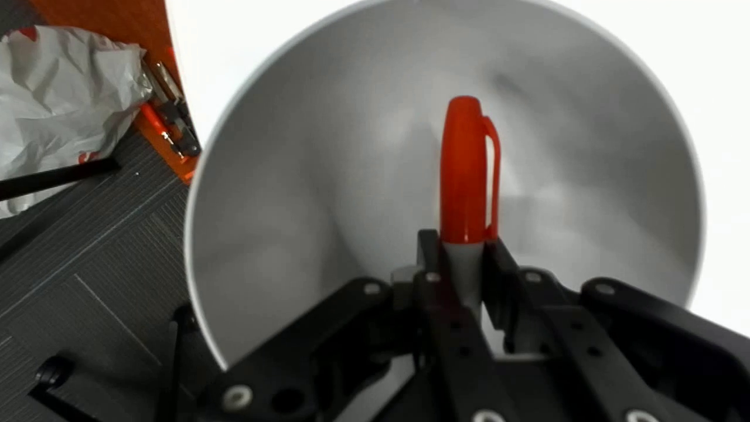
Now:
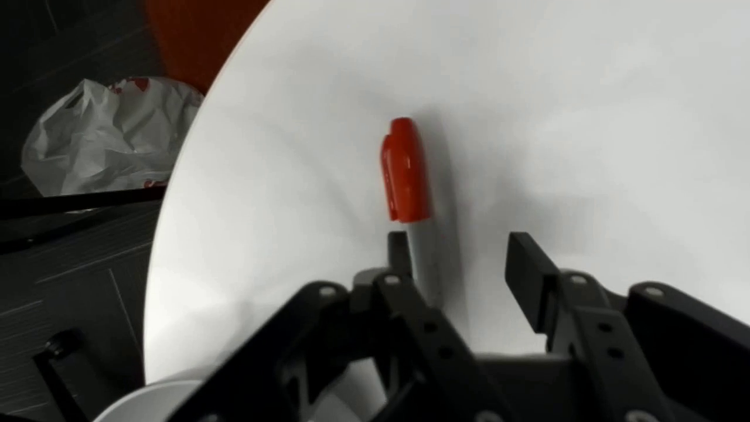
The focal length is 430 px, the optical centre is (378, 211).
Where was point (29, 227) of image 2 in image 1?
out of view
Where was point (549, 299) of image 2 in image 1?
on the gripper
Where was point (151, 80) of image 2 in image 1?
[38, 27]
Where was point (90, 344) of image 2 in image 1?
[86, 360]
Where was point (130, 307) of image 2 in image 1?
[115, 306]
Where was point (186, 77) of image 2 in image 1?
[73, 23]
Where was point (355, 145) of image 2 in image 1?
out of view
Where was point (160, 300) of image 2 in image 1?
[208, 68]
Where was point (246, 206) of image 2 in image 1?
out of view
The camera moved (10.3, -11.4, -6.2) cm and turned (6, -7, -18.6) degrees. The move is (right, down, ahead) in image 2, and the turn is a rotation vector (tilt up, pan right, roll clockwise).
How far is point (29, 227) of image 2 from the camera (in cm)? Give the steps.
Same point in image 1: out of view, so can't triangulate
Estimated depth ~ 121.8 cm
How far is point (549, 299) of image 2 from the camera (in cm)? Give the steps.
Same point in image 1: it moves with the camera, so can't triangulate
Estimated depth ~ 13.0 cm
